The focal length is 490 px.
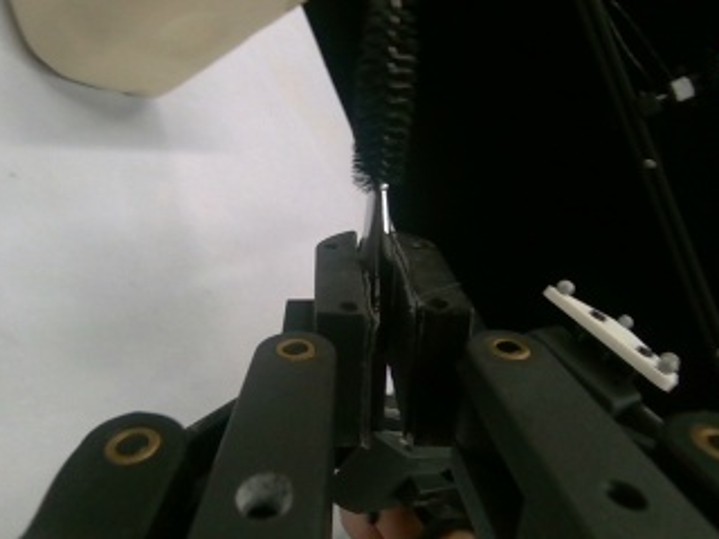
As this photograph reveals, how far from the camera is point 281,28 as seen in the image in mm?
456

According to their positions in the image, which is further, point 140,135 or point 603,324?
point 140,135

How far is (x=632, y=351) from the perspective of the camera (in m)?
0.189

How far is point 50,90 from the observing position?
0.203 meters

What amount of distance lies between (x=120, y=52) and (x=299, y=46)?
313 mm

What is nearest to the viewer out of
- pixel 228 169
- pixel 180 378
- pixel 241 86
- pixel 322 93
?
pixel 180 378

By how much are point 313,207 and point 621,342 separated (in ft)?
0.848

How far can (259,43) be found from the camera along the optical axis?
1.324ft

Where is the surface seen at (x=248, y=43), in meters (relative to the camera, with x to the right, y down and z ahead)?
(-0.090, -0.182, 0.385)

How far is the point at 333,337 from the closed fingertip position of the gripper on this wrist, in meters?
0.032

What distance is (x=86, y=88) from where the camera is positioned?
0.222 metres

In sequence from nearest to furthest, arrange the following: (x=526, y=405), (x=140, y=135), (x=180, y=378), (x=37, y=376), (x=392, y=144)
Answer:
(x=526, y=405)
(x=392, y=144)
(x=37, y=376)
(x=180, y=378)
(x=140, y=135)

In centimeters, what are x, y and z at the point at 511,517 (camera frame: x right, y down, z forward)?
(2.0, 3.3, 6.6)

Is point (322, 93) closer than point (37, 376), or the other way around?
point (37, 376)

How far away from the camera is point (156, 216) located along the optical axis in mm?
238

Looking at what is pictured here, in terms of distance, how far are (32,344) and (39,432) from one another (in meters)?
0.030

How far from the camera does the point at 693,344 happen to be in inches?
28.03

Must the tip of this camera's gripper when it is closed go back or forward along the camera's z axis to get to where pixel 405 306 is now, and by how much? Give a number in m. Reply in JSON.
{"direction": "back", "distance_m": 0.025}

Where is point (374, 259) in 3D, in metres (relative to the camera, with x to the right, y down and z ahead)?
(0.003, -0.002, 0.105)

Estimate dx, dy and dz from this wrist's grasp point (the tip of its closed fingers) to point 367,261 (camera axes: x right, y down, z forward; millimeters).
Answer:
(0, -4, -7)

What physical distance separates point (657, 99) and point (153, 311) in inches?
27.54

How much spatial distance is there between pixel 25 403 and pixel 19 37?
0.507 feet

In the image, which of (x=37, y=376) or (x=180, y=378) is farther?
(x=180, y=378)

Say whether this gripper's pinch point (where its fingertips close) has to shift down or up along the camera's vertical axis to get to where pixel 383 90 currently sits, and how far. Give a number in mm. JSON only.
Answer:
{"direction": "up", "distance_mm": 37}

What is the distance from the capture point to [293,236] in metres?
0.354

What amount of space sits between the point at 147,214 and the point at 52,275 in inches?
2.49

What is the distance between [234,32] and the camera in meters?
0.216
